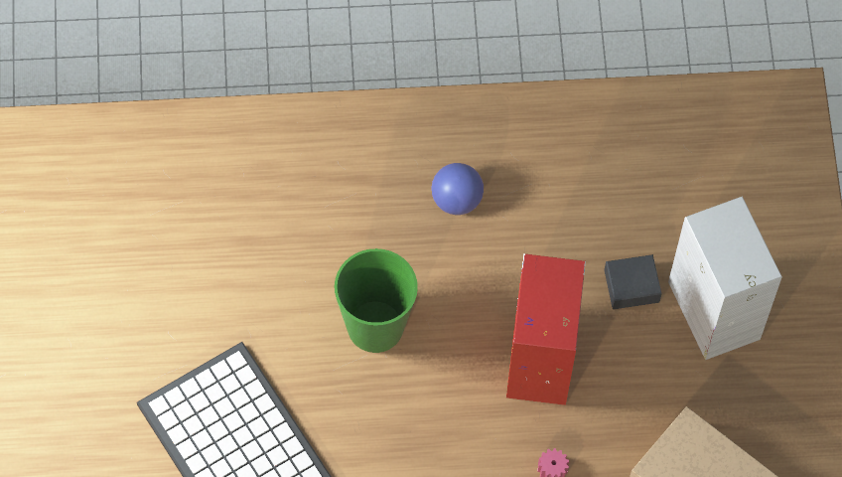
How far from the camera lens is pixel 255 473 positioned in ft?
9.435

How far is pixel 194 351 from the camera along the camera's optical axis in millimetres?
2946

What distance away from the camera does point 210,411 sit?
9.514 ft

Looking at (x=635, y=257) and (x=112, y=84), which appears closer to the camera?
(x=635, y=257)

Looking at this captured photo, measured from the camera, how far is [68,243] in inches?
117.89

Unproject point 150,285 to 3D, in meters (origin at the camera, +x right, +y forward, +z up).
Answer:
(-0.292, 2.976, -0.051)

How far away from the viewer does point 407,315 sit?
2.872 meters

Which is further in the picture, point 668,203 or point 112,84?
point 112,84

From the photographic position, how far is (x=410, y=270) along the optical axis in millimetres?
2871

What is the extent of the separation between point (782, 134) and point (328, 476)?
2.118 feet

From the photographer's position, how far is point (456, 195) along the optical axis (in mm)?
2972

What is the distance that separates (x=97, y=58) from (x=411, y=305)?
3.718ft

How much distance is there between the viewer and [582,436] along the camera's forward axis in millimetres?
2915

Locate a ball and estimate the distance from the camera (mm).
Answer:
[457,189], 2971 mm

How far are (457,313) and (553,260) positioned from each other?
182 mm

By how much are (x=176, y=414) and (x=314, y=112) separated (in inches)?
15.34

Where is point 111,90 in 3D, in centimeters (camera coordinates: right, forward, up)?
(-42.9, 382.8, 20.5)

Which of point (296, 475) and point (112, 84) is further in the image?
point (112, 84)
